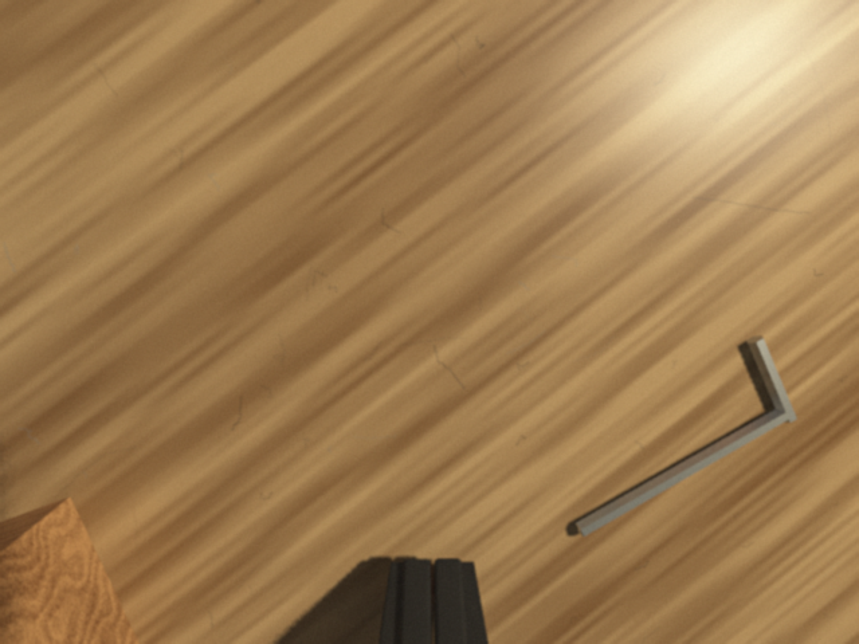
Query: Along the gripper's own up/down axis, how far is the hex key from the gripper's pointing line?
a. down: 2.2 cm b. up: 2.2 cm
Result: b
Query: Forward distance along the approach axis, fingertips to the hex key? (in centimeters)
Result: 2.0 cm.
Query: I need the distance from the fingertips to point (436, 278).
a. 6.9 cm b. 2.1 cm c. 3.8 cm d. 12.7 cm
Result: a
